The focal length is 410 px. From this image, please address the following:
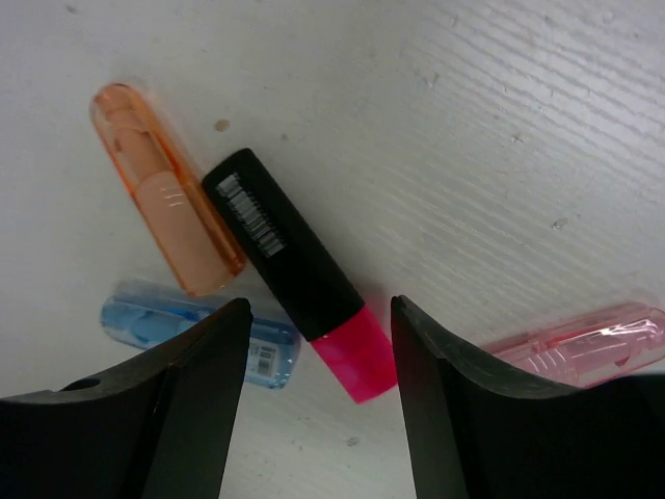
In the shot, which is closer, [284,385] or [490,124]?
[490,124]

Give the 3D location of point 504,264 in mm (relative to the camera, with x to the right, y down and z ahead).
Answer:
(62, 4, 150)

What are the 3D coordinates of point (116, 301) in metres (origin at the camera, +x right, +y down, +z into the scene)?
(-0.093, 0.021, 0.174)

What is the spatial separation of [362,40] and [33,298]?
0.586ft

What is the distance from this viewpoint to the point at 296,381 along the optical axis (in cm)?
17.5

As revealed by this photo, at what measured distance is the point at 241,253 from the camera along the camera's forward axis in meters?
0.16

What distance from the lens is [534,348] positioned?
0.500ft

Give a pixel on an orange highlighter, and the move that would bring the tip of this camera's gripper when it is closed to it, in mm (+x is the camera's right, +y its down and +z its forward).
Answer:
[167,187], offset (-56, -43, 1)

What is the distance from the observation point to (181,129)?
15.5 centimetres

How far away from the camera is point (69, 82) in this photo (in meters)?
0.16

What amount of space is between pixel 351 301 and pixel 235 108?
8.3 cm

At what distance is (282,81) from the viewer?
0.15m

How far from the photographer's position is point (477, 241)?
0.493ft

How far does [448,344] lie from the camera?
0.10 metres

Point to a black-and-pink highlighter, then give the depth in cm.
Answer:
(292, 261), 14.7 cm

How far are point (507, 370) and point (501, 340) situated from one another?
0.08 m

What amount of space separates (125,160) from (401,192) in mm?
102

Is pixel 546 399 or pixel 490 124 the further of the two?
pixel 490 124

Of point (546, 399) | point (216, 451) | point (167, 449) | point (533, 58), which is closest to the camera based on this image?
point (546, 399)
